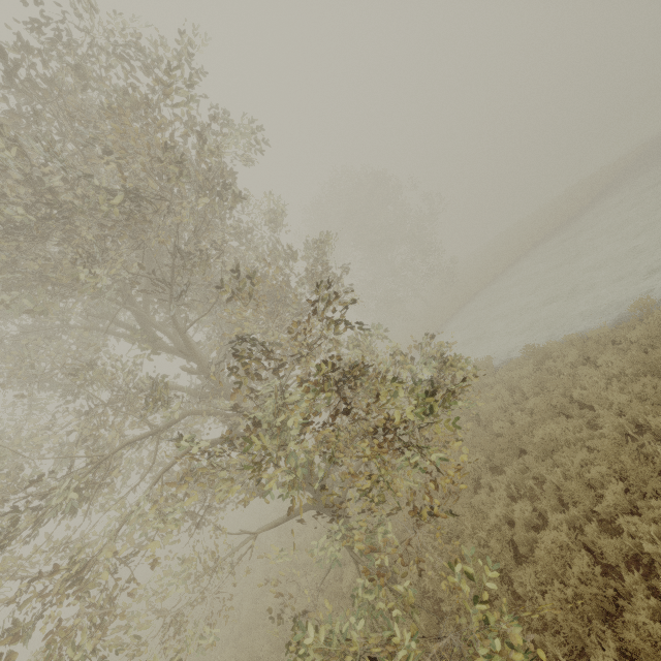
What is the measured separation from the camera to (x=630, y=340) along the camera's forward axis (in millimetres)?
9828

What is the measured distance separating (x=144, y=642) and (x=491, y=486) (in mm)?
8517

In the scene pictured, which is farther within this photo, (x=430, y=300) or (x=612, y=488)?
(x=430, y=300)

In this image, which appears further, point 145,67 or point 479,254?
point 479,254

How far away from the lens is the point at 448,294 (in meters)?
34.0

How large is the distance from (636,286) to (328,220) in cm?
2620

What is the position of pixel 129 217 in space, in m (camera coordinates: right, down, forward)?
(-3.24, -1.82, 5.33)

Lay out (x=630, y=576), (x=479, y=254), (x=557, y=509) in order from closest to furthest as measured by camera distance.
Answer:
(x=630, y=576) < (x=557, y=509) < (x=479, y=254)

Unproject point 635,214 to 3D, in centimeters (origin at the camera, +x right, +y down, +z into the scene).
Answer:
(1695, -645, 1836)

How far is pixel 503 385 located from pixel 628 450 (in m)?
5.90

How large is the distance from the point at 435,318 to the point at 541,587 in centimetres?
2514

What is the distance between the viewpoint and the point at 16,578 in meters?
5.02

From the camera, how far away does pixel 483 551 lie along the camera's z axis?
280 inches

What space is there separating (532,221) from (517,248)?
8400 mm

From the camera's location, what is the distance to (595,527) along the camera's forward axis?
235 inches

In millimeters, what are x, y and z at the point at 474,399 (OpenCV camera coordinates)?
(5691, 2713, 13055)

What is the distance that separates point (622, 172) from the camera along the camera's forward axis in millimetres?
27297

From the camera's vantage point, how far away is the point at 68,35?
18.3 feet

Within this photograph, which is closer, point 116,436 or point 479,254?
point 116,436

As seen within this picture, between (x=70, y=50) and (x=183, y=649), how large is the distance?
1143 centimetres

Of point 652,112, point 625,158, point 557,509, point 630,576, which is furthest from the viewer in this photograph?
point 652,112

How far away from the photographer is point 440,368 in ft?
24.5
